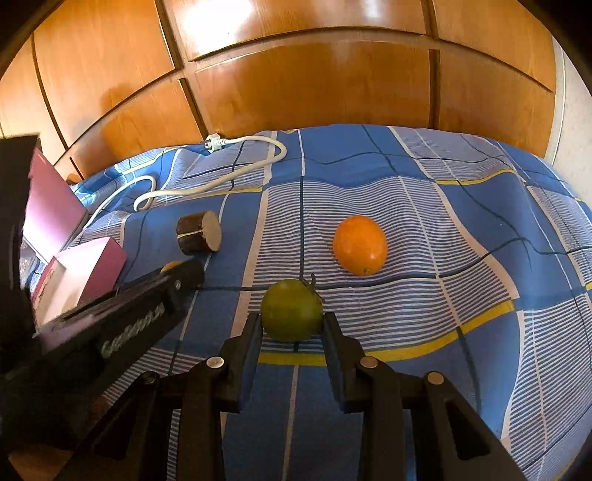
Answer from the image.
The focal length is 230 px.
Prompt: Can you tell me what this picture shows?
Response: A black robotic gripper is reaching toward a round green fruit on a blue striped cloth, with an orange fruit, a short cylinder and a white cable nearby.

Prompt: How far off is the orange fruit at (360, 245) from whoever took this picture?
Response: 12.7 cm

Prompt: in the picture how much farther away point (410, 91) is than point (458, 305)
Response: 13.5 cm

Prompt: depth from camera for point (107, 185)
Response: 35.7 cm

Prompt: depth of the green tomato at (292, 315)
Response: 10.4 cm

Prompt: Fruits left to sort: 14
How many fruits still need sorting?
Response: 14 fruits

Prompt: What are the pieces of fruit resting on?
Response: A striped cloth

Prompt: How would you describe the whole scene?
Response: A wrinkled blue cloth with white and yellow stripes is spread out in front of curved, glossy wooden panels. A round green fruit sits by the tips of a black gripper, with an orange fruit further back. To the left are a short dark cylinder with a pale end, a white cable and some pink box-like objects.

